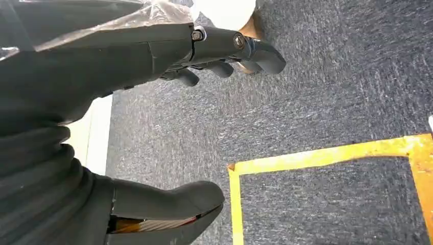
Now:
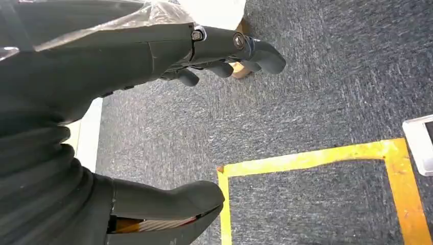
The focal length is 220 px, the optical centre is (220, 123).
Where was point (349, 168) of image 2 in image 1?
[368, 166]
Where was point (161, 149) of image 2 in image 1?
[170, 146]
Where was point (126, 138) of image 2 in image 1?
[136, 136]
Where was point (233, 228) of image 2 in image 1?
[245, 227]
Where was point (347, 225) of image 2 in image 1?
[367, 226]
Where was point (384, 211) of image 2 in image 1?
[408, 211]
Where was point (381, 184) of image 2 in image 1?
[404, 182]
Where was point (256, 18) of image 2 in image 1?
[267, 11]
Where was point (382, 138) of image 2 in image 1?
[406, 133]
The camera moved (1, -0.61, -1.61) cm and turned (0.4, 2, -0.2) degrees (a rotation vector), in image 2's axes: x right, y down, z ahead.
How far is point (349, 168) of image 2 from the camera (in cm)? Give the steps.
Match in image 1: (368, 166)
Lens distortion: small
With the camera's turn undone = (368, 166) rotated by (-0.4, -2, 0.2) degrees = (357, 167)
Shift in x = 357 - 349 = 8 px, too small to triangulate
Estimated depth: about 50.0 cm
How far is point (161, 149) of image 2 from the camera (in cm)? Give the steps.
Match in image 1: (170, 146)
Lens distortion: small
With the camera's turn undone = (170, 146) rotated by (-0.4, -2, 0.2) degrees = (162, 148)
Shift in x = 162 - 161 = 1 px, too small to triangulate
Estimated depth: about 92.7 cm
